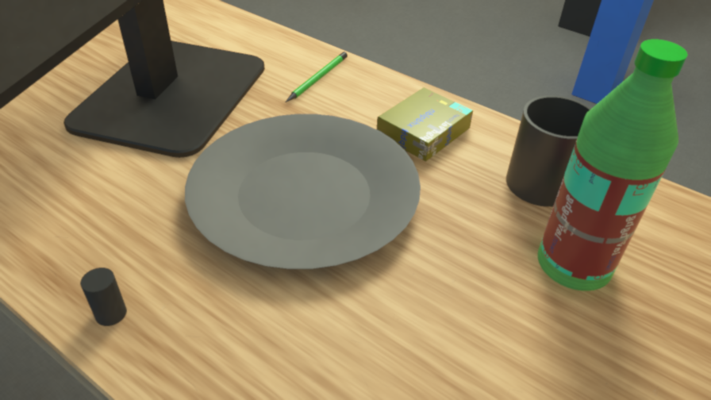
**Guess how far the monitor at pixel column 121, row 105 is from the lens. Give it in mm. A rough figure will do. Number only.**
699

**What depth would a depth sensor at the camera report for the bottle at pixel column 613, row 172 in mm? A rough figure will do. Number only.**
442

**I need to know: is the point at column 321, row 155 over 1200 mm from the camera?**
no

